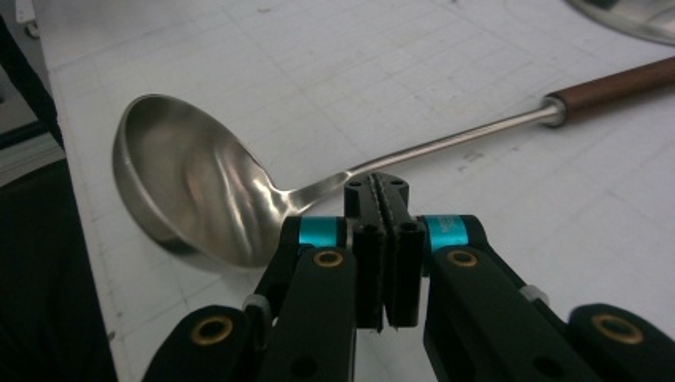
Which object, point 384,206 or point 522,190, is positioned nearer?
point 384,206

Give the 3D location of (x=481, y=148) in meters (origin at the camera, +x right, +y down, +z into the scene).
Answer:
(0.068, -0.020, 0.163)

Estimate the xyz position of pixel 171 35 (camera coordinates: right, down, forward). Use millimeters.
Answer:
(-117, -109, 243)

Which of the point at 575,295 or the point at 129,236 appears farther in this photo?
the point at 129,236

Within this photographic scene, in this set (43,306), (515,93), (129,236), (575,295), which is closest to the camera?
(575,295)

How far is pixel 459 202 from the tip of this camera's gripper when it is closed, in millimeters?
55

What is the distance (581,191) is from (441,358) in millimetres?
117

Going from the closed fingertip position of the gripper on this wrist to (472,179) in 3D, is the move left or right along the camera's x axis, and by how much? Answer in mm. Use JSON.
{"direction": "right", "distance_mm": 51}

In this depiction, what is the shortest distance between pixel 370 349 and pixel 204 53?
0.206m

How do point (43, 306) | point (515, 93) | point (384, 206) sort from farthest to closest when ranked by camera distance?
point (43, 306), point (515, 93), point (384, 206)

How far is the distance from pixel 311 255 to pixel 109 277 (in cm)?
11.0

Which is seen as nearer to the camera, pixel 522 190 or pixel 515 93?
pixel 522 190

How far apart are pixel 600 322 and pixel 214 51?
9.46 inches

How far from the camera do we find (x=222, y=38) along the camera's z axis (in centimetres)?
23.5

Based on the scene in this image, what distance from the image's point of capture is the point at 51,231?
246 millimetres

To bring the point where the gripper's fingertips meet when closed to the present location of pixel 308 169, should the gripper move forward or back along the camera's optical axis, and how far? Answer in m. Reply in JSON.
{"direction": "forward", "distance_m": 0.050}

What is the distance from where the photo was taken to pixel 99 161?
175 mm

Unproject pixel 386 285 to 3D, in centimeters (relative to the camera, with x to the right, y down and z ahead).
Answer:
(1.1, 2.2, 7.9)

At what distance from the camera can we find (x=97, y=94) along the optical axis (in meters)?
0.207

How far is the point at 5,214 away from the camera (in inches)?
9.99

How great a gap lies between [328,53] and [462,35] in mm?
86

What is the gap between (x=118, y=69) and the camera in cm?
22.2

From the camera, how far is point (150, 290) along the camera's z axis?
0.433 feet

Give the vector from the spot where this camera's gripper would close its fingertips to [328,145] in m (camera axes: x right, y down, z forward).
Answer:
(-0.013, -0.029, 0.058)

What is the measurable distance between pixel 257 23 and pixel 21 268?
0.234m

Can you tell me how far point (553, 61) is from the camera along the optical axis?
199 millimetres

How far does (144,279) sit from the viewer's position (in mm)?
135
